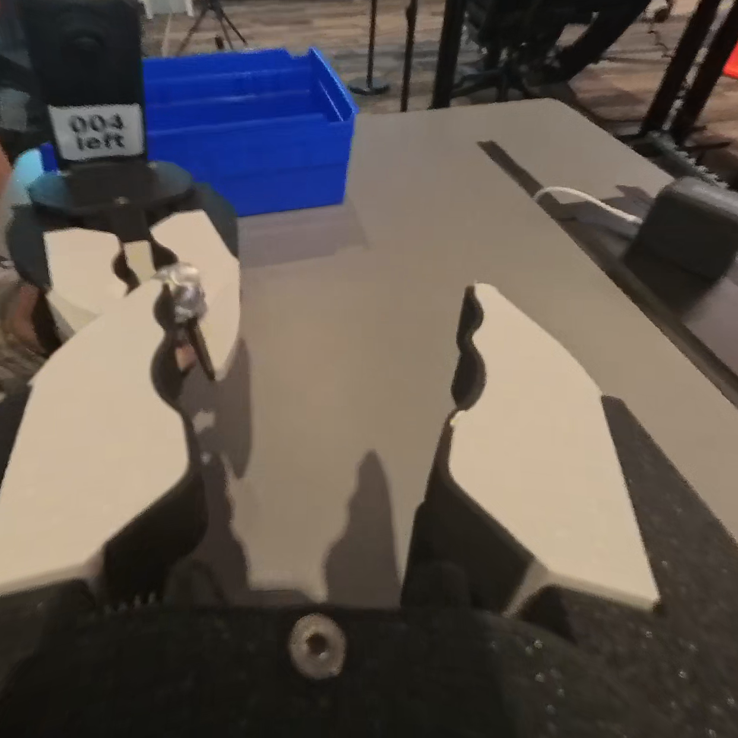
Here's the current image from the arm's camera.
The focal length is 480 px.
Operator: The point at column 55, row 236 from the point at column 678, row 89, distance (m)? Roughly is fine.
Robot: Measured point to point, the point at column 55, row 236 and the point at column 678, row 89 are 2.80 m apart.
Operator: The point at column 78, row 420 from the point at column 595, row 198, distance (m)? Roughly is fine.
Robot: Measured point to point, the point at column 78, row 420 and the point at column 595, row 198 are 0.53 m apart.
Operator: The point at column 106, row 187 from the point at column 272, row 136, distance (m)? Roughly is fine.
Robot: Measured point to point, the point at column 106, row 187 and the point at column 272, row 136 are 0.25 m apart.
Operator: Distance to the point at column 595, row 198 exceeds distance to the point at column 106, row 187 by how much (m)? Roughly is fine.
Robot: The extra depth of the point at column 595, row 198 over the point at column 106, row 187 is 0.29 m.
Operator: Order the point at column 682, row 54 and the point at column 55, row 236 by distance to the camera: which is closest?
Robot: Of the two, the point at column 682, row 54 and the point at column 55, row 236, the one nearest the camera is the point at column 55, row 236.
